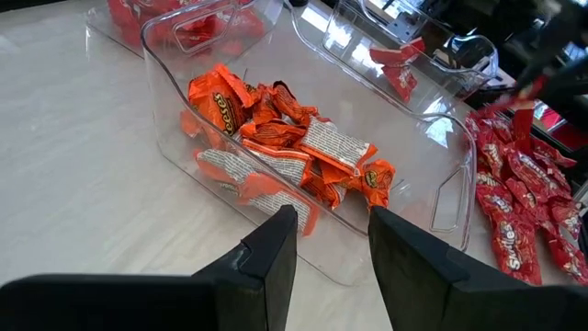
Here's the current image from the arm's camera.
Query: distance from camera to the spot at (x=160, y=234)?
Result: 8.8 in
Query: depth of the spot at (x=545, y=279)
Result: 14.4 in
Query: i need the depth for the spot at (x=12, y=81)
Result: 9.8 in
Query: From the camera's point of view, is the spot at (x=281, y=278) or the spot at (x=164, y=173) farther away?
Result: The spot at (x=164, y=173)
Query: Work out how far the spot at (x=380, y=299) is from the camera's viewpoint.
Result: 10.4 in
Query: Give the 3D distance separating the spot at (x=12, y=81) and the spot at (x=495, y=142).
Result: 23.4 in
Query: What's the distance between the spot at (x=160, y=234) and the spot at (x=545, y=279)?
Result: 17.5 in
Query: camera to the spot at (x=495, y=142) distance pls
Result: 18.3 in
